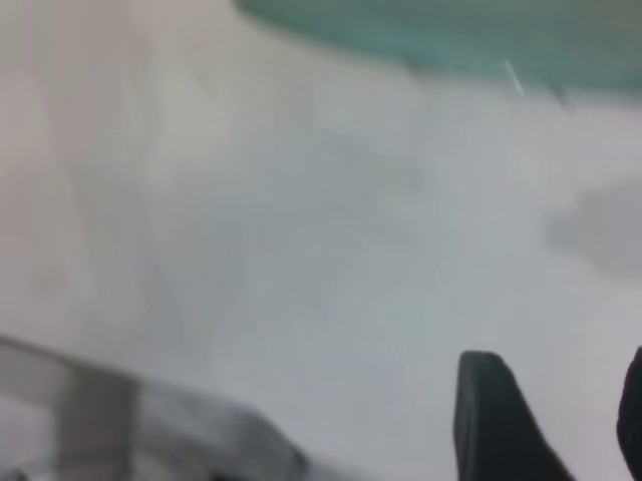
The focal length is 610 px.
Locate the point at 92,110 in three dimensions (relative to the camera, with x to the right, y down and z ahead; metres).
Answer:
(-0.175, -0.106, 0.482)

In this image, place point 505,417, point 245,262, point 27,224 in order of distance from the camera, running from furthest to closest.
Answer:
point 27,224 > point 245,262 > point 505,417

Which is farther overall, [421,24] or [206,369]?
[206,369]

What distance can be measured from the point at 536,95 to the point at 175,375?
1.094 ft

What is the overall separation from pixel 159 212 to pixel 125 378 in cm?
14.5

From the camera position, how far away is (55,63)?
1.600ft

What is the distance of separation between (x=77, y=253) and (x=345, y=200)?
24.0 cm

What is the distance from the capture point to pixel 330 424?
0.44 metres

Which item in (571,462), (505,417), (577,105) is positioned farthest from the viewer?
(571,462)

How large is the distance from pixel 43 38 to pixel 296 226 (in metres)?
0.26

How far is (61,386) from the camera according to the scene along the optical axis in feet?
1.76

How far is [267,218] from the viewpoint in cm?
43.5

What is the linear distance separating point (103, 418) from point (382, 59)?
0.37 meters

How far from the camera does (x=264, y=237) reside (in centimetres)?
43.8

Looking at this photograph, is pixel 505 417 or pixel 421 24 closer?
pixel 505 417

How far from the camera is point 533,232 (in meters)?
0.37

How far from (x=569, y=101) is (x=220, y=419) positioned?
0.33 meters

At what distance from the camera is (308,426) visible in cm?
44.9

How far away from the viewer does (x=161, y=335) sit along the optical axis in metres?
0.49

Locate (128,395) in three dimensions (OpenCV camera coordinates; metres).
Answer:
(-0.155, 0.125, 0.509)

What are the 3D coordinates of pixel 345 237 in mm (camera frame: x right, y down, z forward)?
(20, -5, 414)

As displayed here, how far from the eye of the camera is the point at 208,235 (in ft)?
1.50

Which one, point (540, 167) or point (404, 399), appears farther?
point (404, 399)
